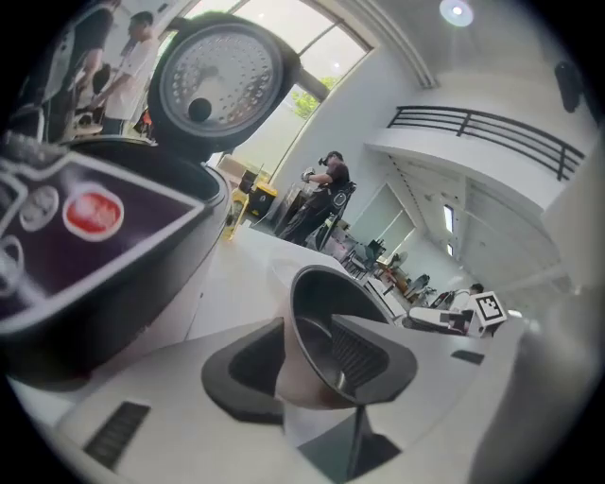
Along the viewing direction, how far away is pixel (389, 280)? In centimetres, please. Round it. Approximately 502cm
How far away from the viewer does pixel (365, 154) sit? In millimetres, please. Approximately 2639mm
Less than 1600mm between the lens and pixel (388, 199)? No
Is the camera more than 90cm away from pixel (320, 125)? Yes
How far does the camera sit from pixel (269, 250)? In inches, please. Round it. Approximately 19in
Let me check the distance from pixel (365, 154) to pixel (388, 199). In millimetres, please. Approximately 1633mm
